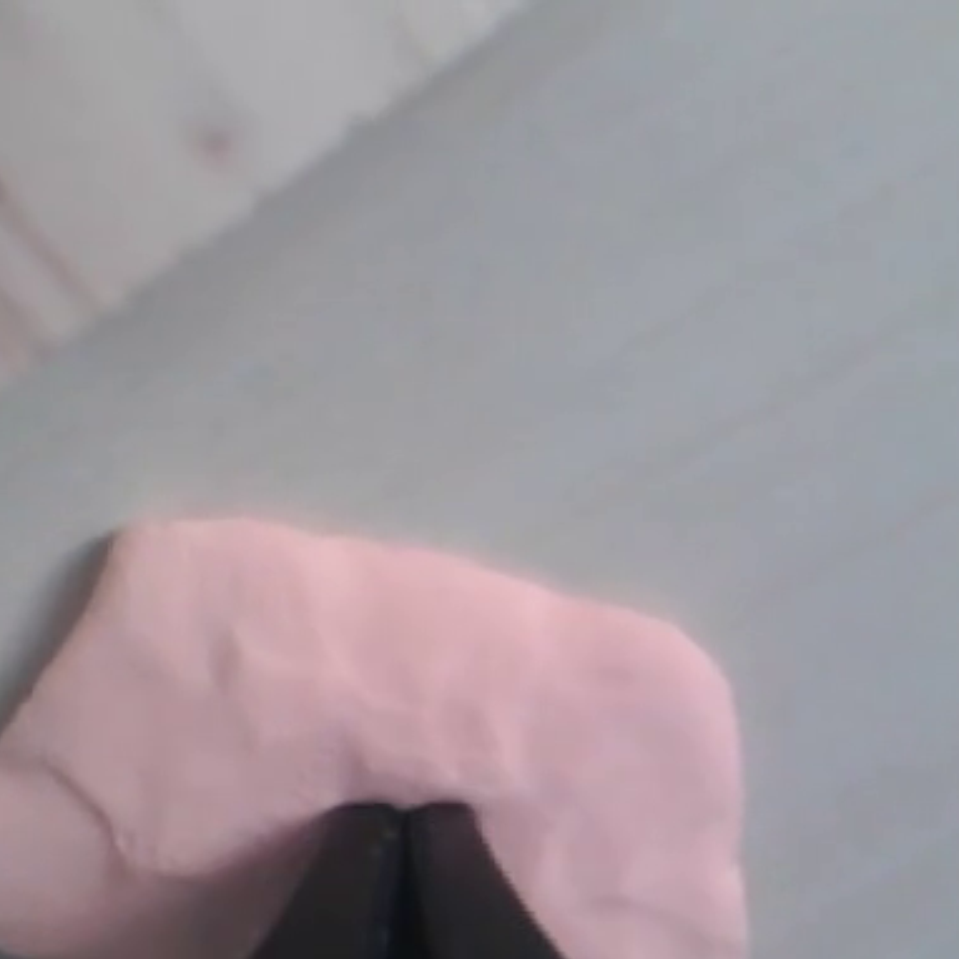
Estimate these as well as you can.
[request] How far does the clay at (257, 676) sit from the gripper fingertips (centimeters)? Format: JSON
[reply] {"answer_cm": 2.8}
